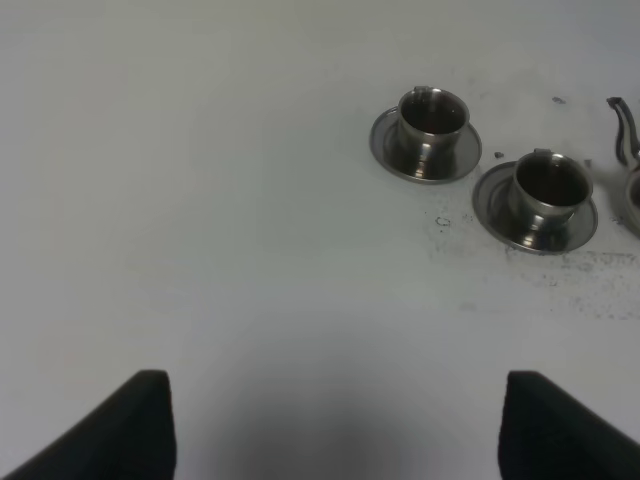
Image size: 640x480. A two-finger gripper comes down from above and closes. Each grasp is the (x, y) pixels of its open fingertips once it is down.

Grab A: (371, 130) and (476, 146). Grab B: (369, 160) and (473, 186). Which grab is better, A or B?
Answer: A

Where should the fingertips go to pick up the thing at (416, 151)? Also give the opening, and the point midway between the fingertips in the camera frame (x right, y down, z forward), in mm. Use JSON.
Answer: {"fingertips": [[375, 133], [472, 155]], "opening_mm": 83, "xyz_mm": [82, -84, 509]}

